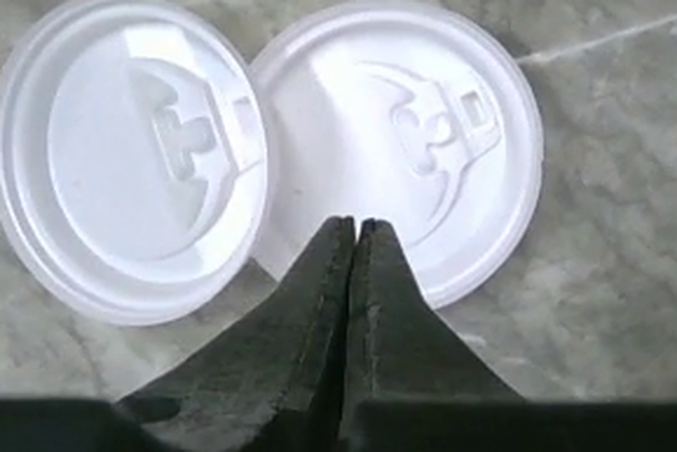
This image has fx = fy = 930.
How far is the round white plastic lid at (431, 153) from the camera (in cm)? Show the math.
True span ~ 7.9 cm
Opposite edges: (277, 153), (542, 153)
Span in the image = 542 - 277 = 265 px
Depth = focal length * true span / span in the image = 930 * 7.9 / 265 = 27.7 cm
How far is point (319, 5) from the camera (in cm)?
28.3
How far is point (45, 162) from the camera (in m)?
0.281
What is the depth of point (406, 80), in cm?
26.9
